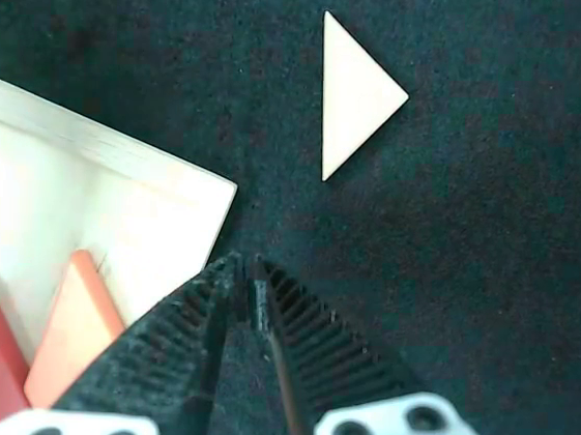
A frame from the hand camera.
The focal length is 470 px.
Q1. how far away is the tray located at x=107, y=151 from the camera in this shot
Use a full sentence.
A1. The range from the camera to the tray located at x=107, y=151 is 14.4 centimetres.

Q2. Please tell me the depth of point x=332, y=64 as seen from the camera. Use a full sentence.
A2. Relative to the camera, point x=332, y=64 sits at a depth of 13.6 centimetres.

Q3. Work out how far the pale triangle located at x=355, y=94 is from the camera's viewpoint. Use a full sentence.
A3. Measured from the camera, the pale triangle located at x=355, y=94 is 13.7 centimetres away.

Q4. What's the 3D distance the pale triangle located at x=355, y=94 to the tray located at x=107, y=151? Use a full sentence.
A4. The 3D distance between the pale triangle located at x=355, y=94 and the tray located at x=107, y=151 comes to 7.8 centimetres.

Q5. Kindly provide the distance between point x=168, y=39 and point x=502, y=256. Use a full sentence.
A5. As the crow flies, point x=168, y=39 to point x=502, y=256 is 12.4 centimetres.

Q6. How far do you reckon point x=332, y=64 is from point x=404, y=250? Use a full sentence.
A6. The Euclidean distance from point x=332, y=64 to point x=404, y=250 measures 6.2 centimetres.

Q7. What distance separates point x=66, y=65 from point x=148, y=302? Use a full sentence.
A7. The segment joining point x=66, y=65 and point x=148, y=302 has a length of 7.8 centimetres.

